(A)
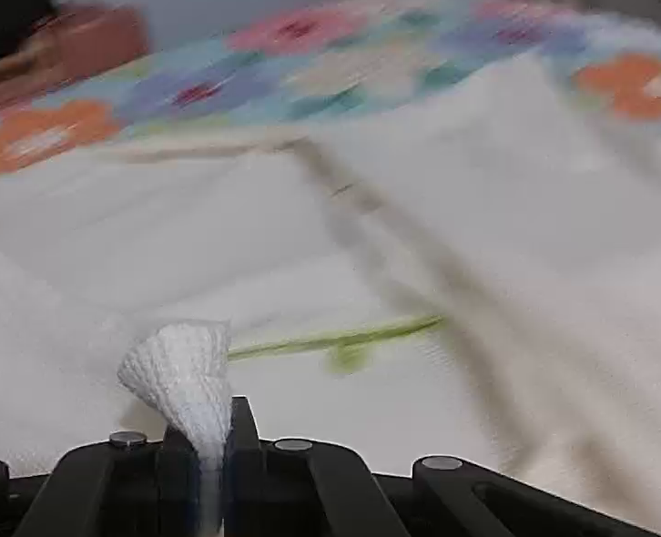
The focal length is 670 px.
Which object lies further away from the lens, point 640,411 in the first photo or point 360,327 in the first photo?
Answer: Point 360,327 in the first photo.
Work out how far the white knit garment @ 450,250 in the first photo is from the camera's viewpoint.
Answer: 331 millimetres.
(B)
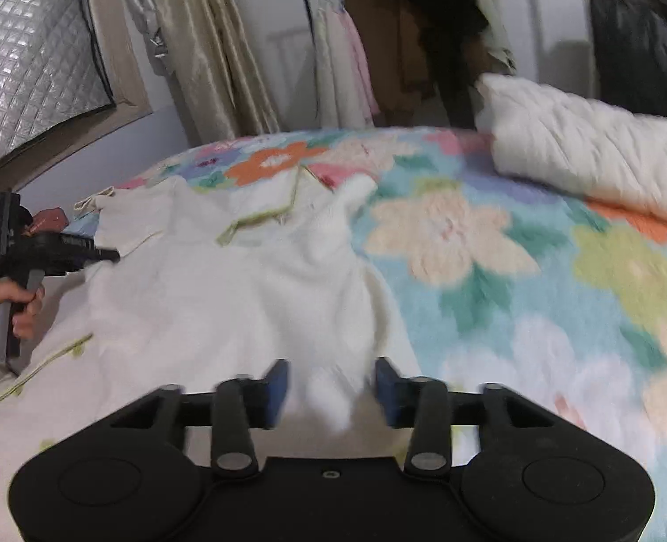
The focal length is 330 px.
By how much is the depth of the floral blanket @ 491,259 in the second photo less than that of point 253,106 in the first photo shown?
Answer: 289 millimetres.
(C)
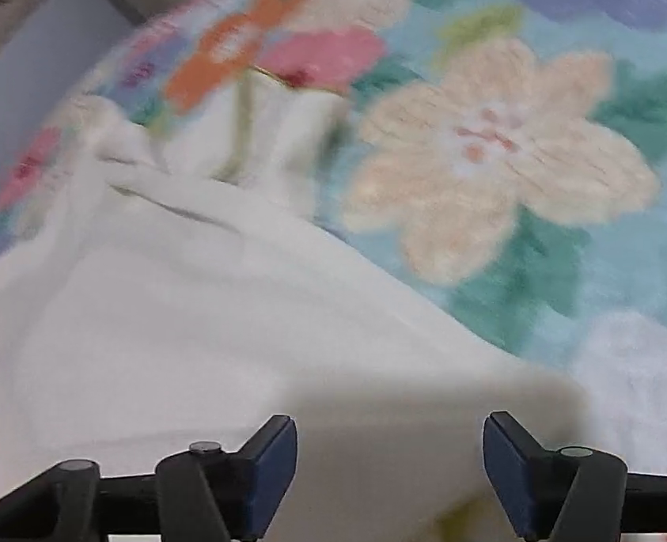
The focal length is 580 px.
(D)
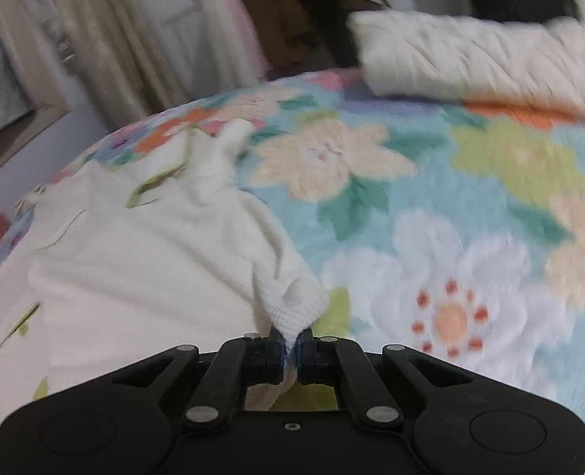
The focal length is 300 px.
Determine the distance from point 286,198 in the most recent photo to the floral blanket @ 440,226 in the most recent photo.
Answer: 123 millimetres.
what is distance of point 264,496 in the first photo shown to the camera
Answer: 95 millimetres.
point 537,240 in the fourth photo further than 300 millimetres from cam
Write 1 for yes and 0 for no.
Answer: 0
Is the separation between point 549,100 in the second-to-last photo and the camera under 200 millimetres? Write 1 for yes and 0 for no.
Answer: 0
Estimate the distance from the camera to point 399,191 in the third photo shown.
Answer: 290 millimetres.
